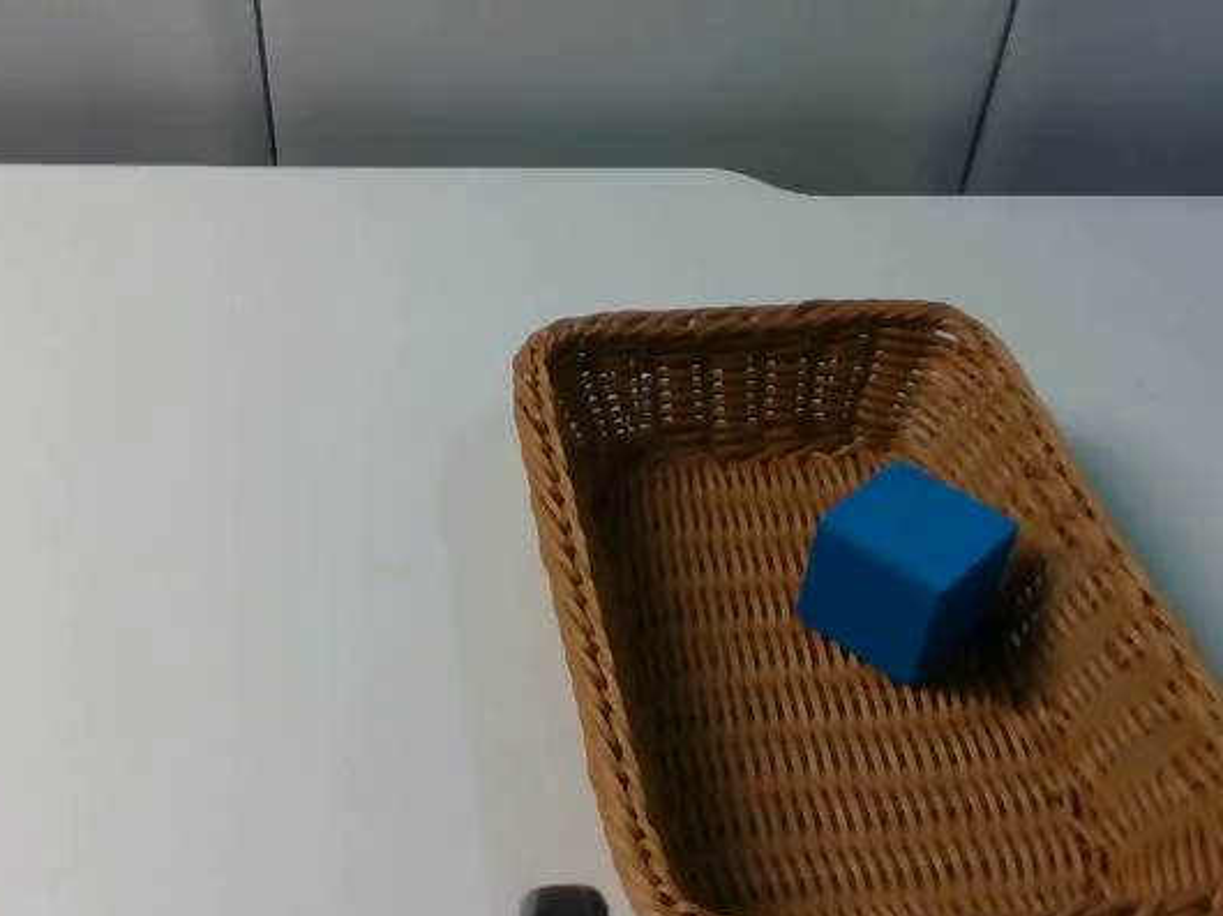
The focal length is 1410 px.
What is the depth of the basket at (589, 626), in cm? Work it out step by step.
True span ~ 19.7 cm
Opposite edges: (573, 676), (1153, 592)
Span in the image = sqrt((1153 - 573)**2 + (676 - 592)**2) = 586 px
Depth = focal length * true span / span in the image = 1410 * 19.7 / 586 = 47.4 cm
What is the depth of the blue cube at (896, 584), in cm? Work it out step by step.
True span ~ 7.2 cm
Opposite edges: (857, 659), (951, 484)
Span in the image = sqrt((951 - 857)**2 + (659 - 484)**2) = 199 px
Depth = focal length * true span / span in the image = 1410 * 7.2 / 199 = 51.0 cm
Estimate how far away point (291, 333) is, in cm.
68.9
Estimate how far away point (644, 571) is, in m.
0.57
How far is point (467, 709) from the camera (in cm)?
52.5
